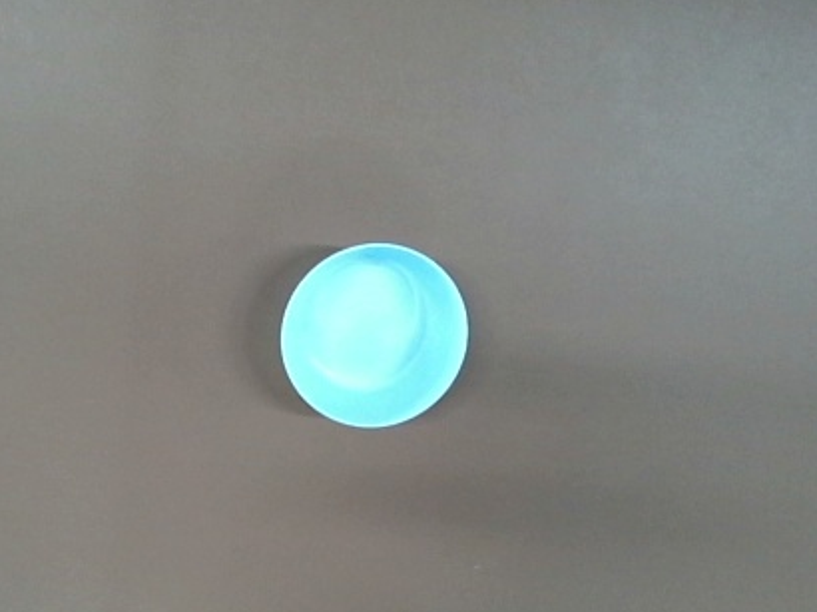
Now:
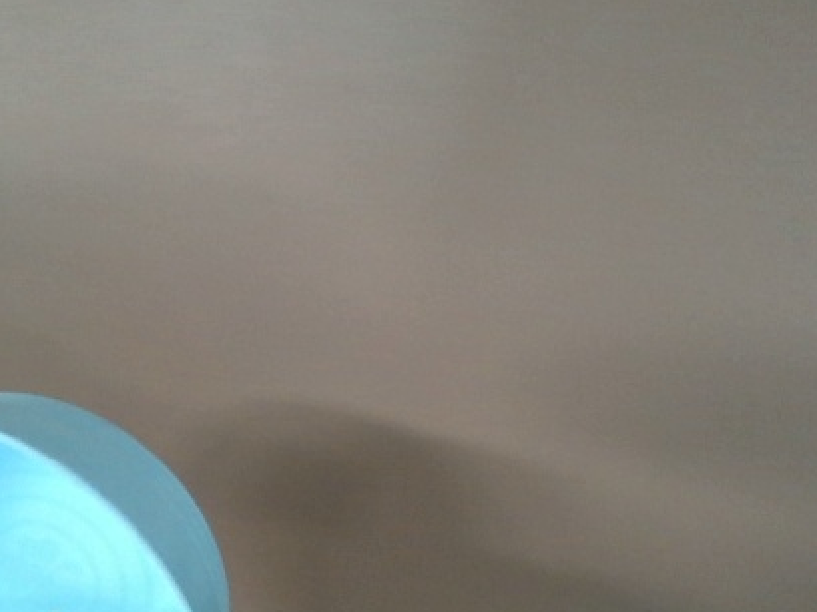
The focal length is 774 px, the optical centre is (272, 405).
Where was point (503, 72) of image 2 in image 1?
[184, 14]
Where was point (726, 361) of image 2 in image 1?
[301, 140]
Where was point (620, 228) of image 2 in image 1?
[247, 84]
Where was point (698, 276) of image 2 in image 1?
[283, 103]
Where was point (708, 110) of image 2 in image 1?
[272, 28]
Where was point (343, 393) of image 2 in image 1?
[131, 186]
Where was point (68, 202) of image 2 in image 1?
out of view
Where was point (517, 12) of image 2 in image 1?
out of view
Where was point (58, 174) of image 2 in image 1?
out of view
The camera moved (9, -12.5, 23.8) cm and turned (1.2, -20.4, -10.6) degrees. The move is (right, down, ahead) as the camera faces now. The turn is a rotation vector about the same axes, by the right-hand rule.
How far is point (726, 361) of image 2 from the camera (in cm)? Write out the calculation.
In image 1: (301, 140)
Lens distortion: small
Without the rotation = (301, 140) rotated by (-1.2, 20.4, 10.6) degrees = (644, 172)
Parallax in y = 172 - 361 = -189 px
Pixels from centre = 172 - 405 = -233 px
Depth = (focal length * move down - pixels from centre * move ahead) / parallax = (774 * (-12.5) - (-233) * 23.8) / (-189) = (-9675 - (-5545.4)) / (-189) = -4129.6 / (-189) = 21.8 cm
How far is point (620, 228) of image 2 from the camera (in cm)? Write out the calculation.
In image 1: (247, 84)
Lens distortion: small
Without the rotation = (247, 84) rotated by (-1.2, 20.4, 10.6) degrees = (593, 109)
Parallax in y = 109 - 228 = -119 px
Pixels from centre = 109 - 405 = -296 px
Depth = (focal length * move down - pixels from centre * move ahead) / parallax = (774 * (-12.5) - (-296) * 23.8) / (-119) = (-9675 - (-7044.8)) / (-119) = -2630.2 / (-119) = 22.1 cm
